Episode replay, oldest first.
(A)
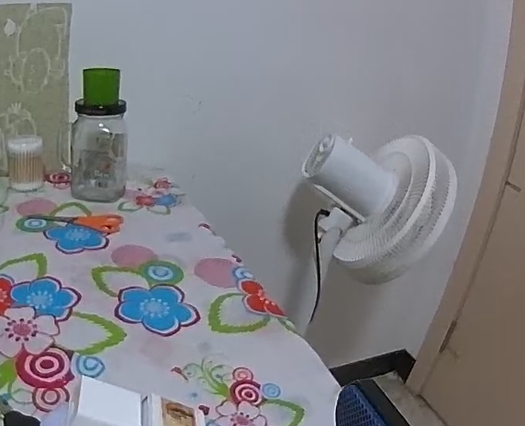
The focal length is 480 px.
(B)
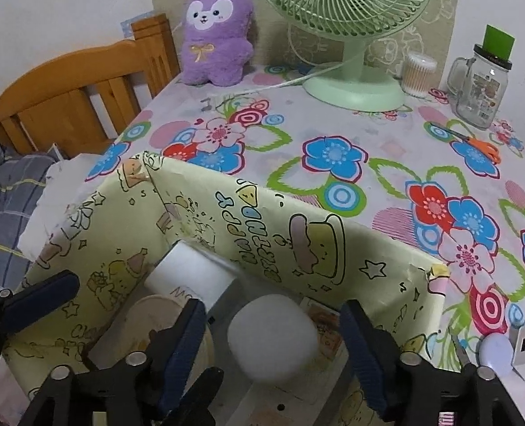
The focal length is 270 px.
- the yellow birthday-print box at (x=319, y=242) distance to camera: 5.2 in
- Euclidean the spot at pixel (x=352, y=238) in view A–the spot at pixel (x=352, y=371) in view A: 27.9 in
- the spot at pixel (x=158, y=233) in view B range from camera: 7.8 in
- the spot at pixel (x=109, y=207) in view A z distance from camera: 25.3 in
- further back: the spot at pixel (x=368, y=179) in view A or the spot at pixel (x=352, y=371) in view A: the spot at pixel (x=352, y=371) in view A
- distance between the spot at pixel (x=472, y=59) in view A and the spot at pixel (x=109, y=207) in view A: 37.3 in
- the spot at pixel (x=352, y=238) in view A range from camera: 34.1 in
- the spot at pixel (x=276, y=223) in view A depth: 39.5 in
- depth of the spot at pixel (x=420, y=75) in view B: 14.8 in
